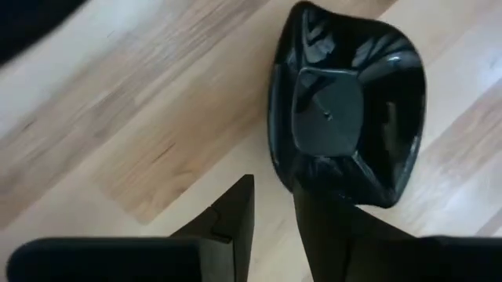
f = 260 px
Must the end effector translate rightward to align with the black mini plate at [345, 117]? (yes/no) yes
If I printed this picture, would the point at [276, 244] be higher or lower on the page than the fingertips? lower
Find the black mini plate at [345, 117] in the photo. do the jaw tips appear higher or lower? lower
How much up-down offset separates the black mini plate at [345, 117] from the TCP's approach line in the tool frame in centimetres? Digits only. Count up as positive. 2.7
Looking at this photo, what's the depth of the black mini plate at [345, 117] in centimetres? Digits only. 11.6
